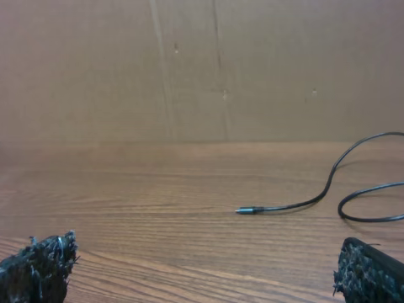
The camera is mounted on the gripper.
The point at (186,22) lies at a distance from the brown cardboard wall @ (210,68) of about 11 centimetres.
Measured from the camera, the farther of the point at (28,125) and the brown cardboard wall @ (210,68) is the point at (28,125).
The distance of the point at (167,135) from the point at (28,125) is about 49 centimetres.
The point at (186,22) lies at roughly 58 centimetres from the camera.
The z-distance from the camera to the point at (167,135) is 72 centimetres.
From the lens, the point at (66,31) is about 69 centimetres away.
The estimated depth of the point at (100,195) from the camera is 52 centimetres.
